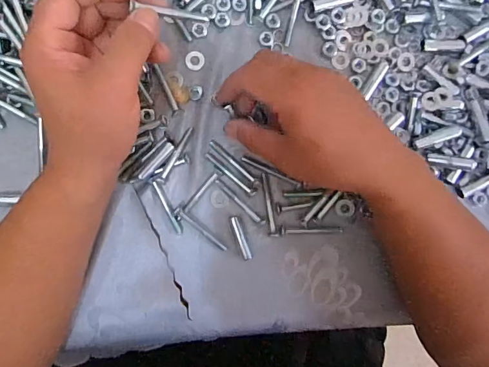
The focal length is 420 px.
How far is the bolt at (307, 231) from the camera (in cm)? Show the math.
Endpoints: (280, 231), (343, 230)
Real span ≈ 5.5 cm
Span in the image = √((343 − 280)² + (231 − 230)²) = 63 px
Distance = focal length × real span / span in the image = 420 × 5.5 / 63 = 36.7 cm
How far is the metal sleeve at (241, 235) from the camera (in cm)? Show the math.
Endpoints: (233, 216), (247, 260)
Real span ≈ 4.1 cm
Span in the image = √((247 − 233)² + (260 − 216)²) = 46 px
Distance = focal length × real span / span in the image = 420 × 4.1 / 46 = 37.4 cm
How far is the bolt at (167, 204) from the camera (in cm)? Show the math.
Endpoints: (154, 180), (181, 234)
Real span ≈ 5.2 cm
Span in the image = √((181 − 154)² + (234 − 180)²) = 60 px
Distance = focal length × real span / span in the image = 420 × 5.2 / 60 = 36.4 cm
